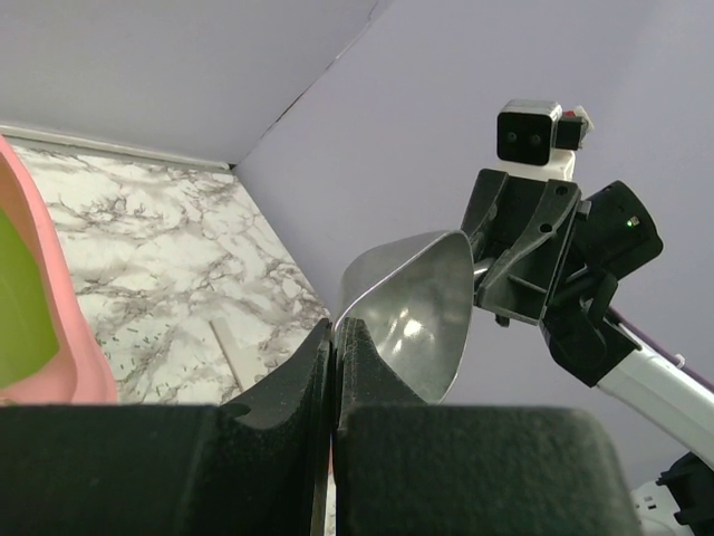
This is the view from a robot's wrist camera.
[INFO] range to pixel [268, 299]: 725 millimeters
[INFO] range to pixel [260, 93]: 789 millimeters
[INFO] range to pixel [258, 294]: 714 millimeters
[INFO] range to pixel [222, 142]: 848 millimeters
[INFO] range to pixel [644, 168]: 663 millimeters
[INFO] range to pixel [297, 303]: 790 millimeters
[INFO] dist pixel [260, 93] to pixel [258, 294]: 368 millimeters
[INFO] straight-line distance pixel [268, 299] to pixel [297, 303]: 76 millimeters
